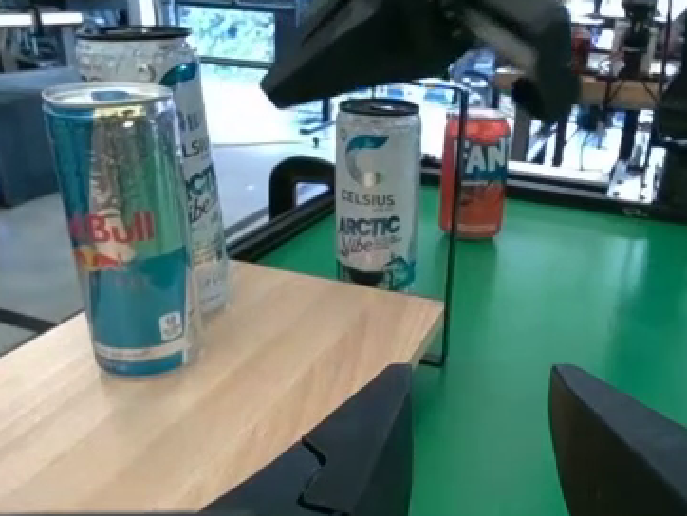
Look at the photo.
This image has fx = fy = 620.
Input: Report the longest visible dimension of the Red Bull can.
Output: 0.142 m
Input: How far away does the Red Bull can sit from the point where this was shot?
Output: 0.279 m
